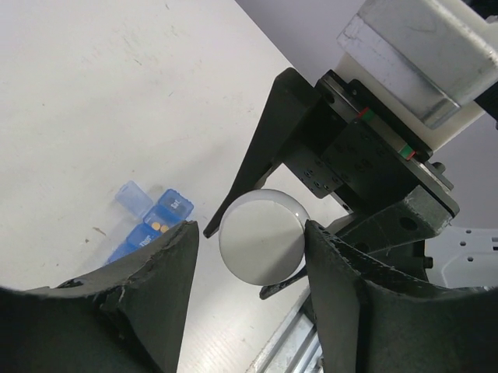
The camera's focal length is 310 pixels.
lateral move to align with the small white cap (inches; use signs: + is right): 0.2
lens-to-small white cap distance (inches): 5.4
